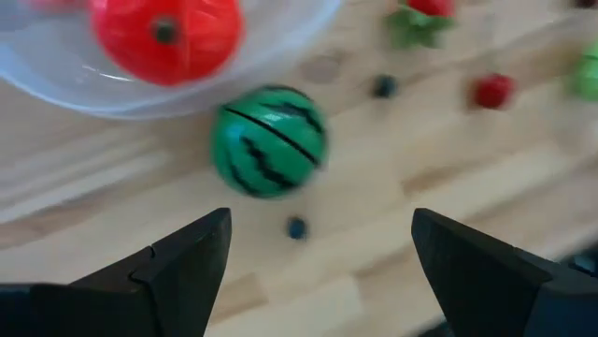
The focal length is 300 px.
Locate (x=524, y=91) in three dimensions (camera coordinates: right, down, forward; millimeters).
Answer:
(189, -68, 253)

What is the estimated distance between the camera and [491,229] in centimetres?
28.1

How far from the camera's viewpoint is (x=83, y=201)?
0.181m

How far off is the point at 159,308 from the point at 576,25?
35.5cm

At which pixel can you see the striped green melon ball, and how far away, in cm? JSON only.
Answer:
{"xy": [269, 140], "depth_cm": 15.7}

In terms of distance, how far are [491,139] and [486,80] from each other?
0.168 feet

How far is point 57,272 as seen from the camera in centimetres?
18.6

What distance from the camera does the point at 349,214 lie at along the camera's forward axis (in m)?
0.231

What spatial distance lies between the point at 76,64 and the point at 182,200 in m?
0.094

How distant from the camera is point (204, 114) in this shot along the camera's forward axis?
0.603ft

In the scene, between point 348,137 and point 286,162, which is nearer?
point 286,162

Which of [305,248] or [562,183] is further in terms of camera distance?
[562,183]

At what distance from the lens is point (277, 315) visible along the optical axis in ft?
0.772

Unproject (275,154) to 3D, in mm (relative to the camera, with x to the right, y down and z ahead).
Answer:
(-14, -9, 159)

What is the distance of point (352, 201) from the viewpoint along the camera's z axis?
0.751 feet

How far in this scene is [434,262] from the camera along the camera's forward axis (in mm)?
94

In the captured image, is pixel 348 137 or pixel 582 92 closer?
pixel 348 137

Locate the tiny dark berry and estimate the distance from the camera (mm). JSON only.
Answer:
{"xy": [296, 227], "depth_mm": 217}

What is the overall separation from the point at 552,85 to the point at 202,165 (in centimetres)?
29.9

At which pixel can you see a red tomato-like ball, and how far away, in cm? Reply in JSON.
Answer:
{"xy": [167, 35], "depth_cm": 12.9}
